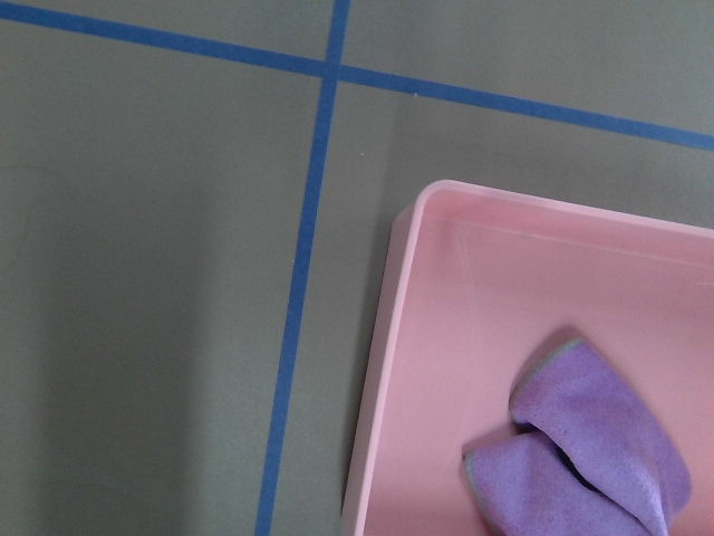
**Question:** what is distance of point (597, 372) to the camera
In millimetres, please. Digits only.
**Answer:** 340

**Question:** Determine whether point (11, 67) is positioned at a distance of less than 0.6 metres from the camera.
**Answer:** Yes

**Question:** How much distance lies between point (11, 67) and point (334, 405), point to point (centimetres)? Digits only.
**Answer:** 28.8

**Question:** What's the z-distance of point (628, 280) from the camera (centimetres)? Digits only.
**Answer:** 36.3

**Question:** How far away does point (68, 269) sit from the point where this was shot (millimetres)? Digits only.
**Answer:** 320

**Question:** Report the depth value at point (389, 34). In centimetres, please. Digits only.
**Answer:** 33.4

